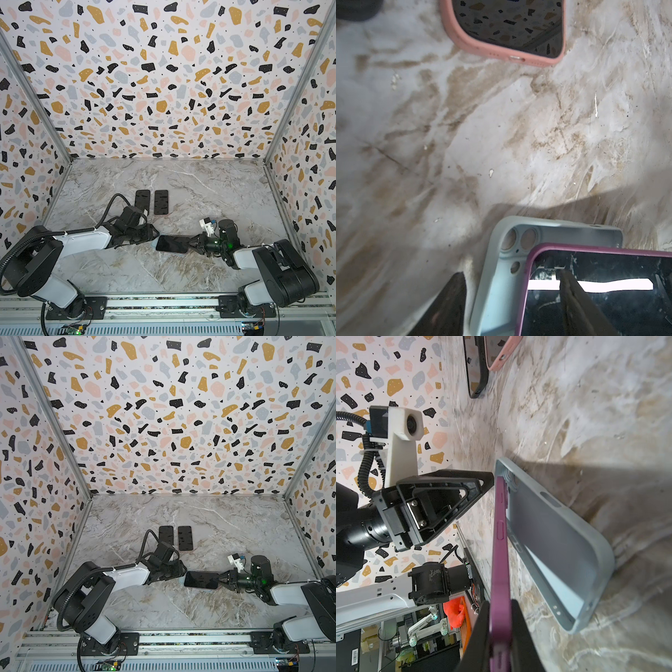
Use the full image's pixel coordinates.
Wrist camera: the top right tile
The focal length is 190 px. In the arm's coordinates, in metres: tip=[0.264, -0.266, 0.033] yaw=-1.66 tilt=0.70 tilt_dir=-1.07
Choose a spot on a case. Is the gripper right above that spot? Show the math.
Case: at (496, 290)
Where the gripper would land: (492, 266)
Error right in the image ≈ 0.005 m
Error up in the image ≈ -0.018 m
Image right, in the arm's axes = (cos(yaw), sin(yaw)) = (cos(-1.66), sin(-1.66)) = (-0.089, -0.996)
Image up, in the arm's axes = (-sin(yaw), cos(yaw)) = (0.996, -0.089)
Move = error right × image right + error up × image up = 0.005 × (-0.089, -0.996) + (-0.018) × (0.996, -0.089) = (-0.018, -0.003) m
Goal = tip + move = (0.264, -0.266) + (-0.018, -0.003) = (0.246, -0.269) m
Distance to move = √((-0.018)² + (-0.003)²) = 0.018 m
Lined up (within 0.02 m)? 0.018 < 0.02, so yes
